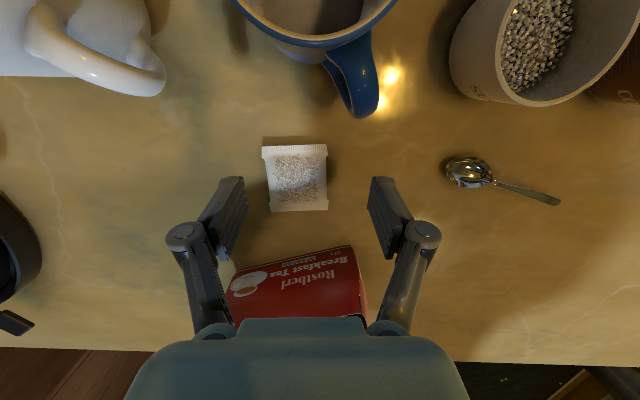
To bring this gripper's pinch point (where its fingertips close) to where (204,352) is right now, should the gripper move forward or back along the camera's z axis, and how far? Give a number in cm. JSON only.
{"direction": "back", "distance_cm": 8.7}

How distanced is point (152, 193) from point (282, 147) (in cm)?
13.4

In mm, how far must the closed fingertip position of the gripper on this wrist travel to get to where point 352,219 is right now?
108

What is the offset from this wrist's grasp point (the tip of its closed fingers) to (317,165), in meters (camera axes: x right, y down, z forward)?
(0.005, -0.030, 0.064)

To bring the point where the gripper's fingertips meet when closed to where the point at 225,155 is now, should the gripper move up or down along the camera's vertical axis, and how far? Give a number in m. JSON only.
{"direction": "up", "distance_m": 0.039}

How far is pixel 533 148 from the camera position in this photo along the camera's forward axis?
0.207m

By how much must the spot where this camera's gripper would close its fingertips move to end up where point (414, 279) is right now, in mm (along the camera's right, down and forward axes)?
(43, 31, -50)

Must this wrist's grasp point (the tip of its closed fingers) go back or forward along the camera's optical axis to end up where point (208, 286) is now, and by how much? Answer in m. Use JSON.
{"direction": "back", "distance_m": 0.060}

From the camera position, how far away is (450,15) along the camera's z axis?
0.161 meters

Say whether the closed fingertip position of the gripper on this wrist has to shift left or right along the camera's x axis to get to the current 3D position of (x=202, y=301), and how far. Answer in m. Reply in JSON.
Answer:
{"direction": "left", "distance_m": 0.031}

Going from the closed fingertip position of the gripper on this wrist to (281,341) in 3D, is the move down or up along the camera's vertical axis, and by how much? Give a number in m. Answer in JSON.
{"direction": "down", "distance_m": 0.033}

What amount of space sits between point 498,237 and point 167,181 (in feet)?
1.140

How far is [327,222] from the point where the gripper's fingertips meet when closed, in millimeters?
102

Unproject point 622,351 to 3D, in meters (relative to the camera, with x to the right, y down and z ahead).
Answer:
(0.484, 0.243, 0.361)

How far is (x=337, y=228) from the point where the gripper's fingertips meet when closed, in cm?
11.0

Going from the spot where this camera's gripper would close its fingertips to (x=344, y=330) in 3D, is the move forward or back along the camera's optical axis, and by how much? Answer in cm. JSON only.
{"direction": "back", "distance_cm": 7.9}

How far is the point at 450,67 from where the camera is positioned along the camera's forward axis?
0.170 m

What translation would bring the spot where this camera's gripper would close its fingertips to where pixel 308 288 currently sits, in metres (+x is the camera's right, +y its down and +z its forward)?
(-0.003, 0.081, 0.070)

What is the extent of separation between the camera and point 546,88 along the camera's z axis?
152mm

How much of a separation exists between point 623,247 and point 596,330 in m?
0.164
